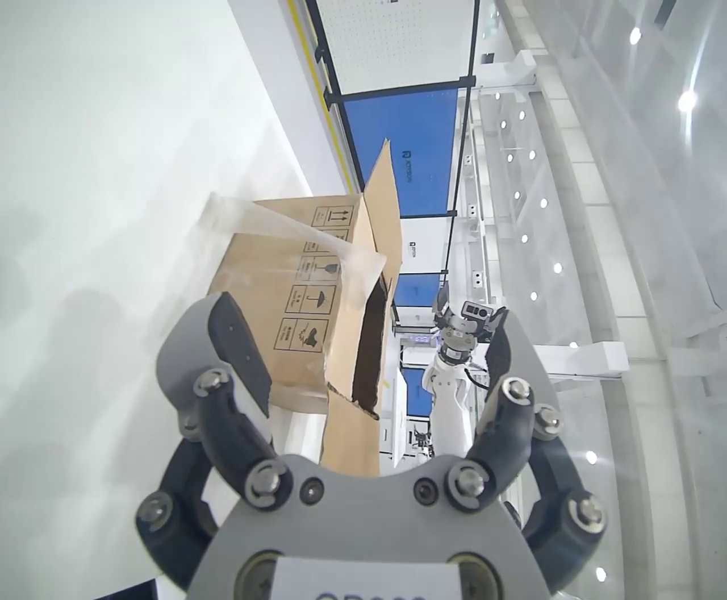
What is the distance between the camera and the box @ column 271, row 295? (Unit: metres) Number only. 0.282
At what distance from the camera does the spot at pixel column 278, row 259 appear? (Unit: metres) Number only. 0.305
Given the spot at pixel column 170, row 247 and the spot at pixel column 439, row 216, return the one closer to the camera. spot at pixel column 170, row 247
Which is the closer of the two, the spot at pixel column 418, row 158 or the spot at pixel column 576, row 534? spot at pixel column 576, row 534
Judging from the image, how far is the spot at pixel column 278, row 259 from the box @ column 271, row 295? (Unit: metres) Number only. 0.047
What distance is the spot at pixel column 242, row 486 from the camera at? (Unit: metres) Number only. 0.060
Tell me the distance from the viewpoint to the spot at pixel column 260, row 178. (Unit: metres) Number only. 0.395
